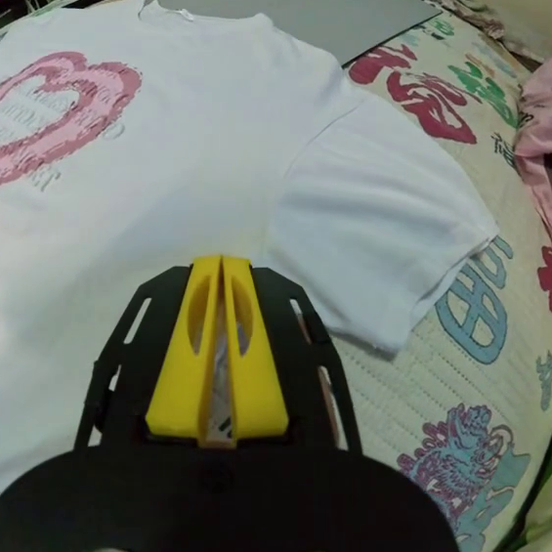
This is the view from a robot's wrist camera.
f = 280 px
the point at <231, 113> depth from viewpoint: 326 mm
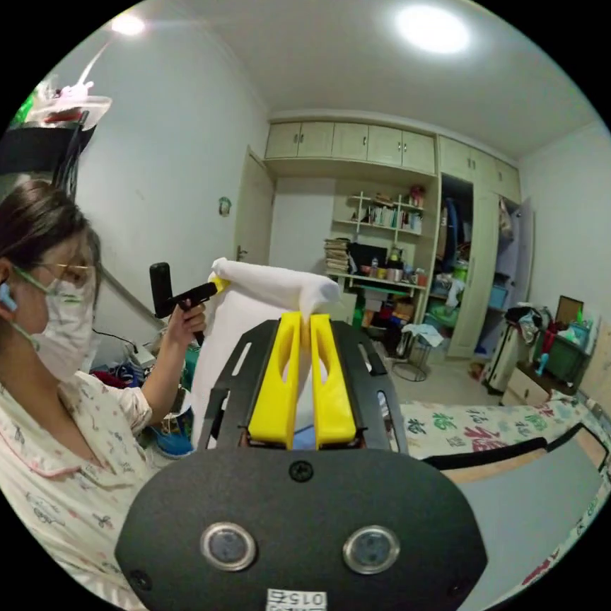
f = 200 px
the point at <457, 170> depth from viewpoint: 2474 mm
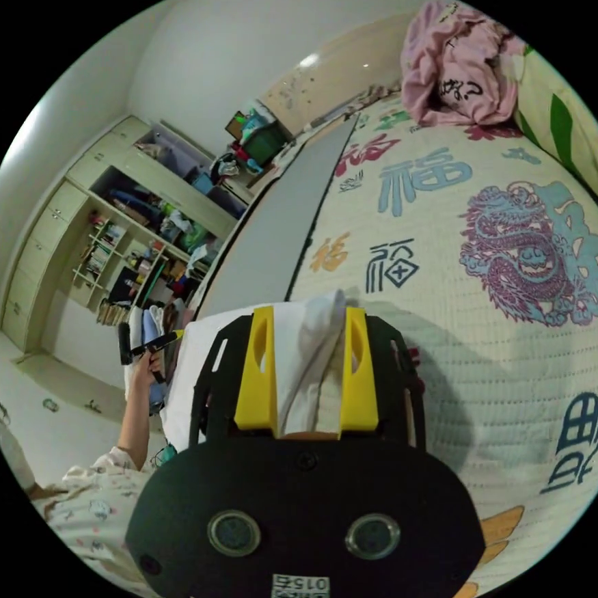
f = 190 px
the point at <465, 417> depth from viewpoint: 132 mm
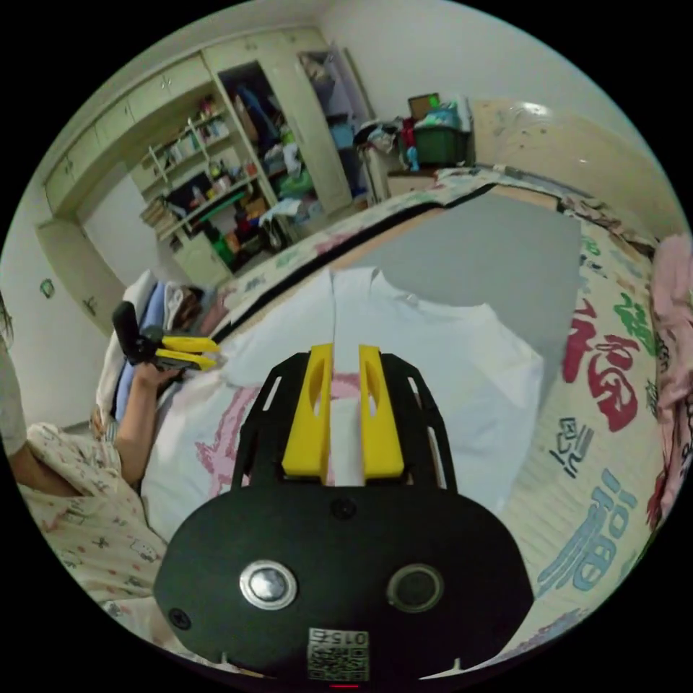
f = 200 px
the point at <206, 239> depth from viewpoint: 2548 mm
